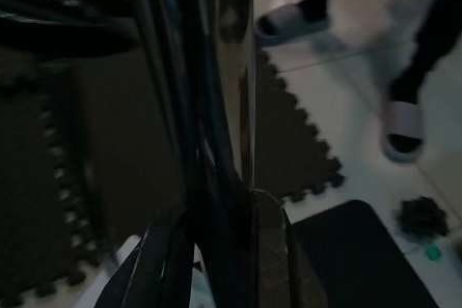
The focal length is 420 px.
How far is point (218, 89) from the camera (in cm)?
7.1
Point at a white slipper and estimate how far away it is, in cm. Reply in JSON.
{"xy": [288, 20], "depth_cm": 107.5}
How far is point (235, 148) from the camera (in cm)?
8.2
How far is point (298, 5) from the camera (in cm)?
110.6
